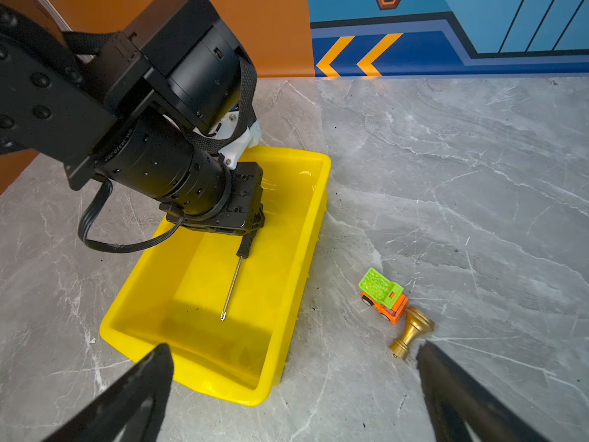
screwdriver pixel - (232, 284)
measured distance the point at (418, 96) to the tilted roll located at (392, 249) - no tilted roll in view
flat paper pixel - flat paper not visible
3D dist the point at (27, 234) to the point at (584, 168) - 84.3 centimeters
